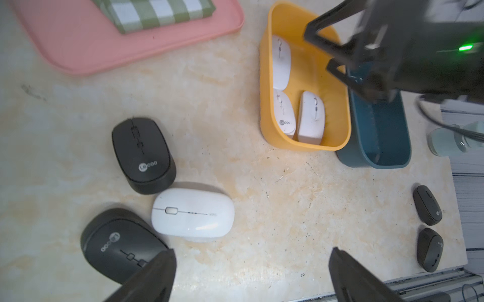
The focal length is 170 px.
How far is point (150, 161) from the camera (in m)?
0.208
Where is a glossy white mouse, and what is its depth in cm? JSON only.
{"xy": [311, 113], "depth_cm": 31.3}
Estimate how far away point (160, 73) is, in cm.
25.4
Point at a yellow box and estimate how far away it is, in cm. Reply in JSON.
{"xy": [288, 18], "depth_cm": 30.7}
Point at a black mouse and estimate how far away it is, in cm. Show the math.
Position in the image: (145, 158)
Endpoints: (127, 119), (159, 191)
Size in pixels = √((159 − 127)² + (191 − 119)²) = 79 px
Physical size ≈ 9.4 cm
Distance from the camera = focal length × physical size / size in pixels = 170 × 9.4 / 79 = 20.2 cm
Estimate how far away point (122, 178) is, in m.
0.217
